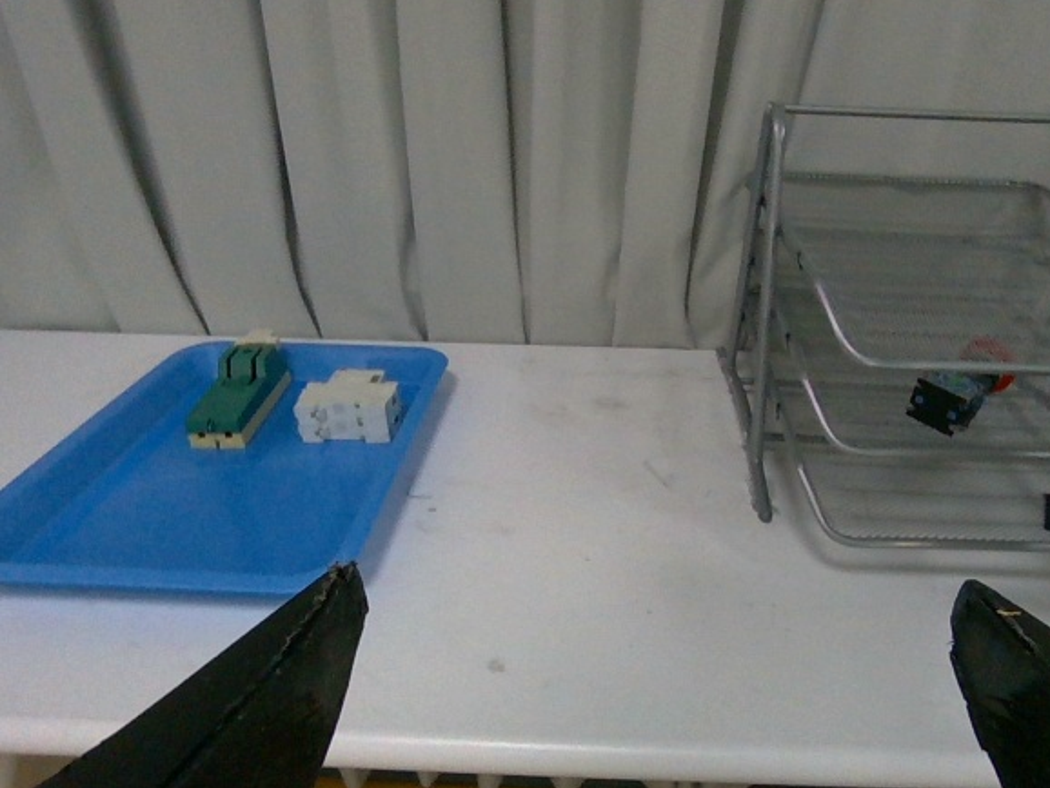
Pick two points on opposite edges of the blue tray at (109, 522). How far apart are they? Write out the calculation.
True size ≈ 27.0 cm
Opposite edges: (36, 461), (401, 474)
Size in the image = √((401 - 36)² + (474 - 461)²) = 365 px
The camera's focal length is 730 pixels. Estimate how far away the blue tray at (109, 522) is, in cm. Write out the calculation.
Distance from the camera = focal length × true size / size in the image = 730 × 27.0 / 365 = 54.0 cm
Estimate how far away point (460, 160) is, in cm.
64.4
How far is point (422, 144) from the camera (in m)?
0.635
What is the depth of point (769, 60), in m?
0.595
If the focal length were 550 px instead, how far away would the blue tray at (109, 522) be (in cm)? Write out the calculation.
Distance from the camera = focal length × true size / size in the image = 550 × 27.0 / 365 = 40.7 cm
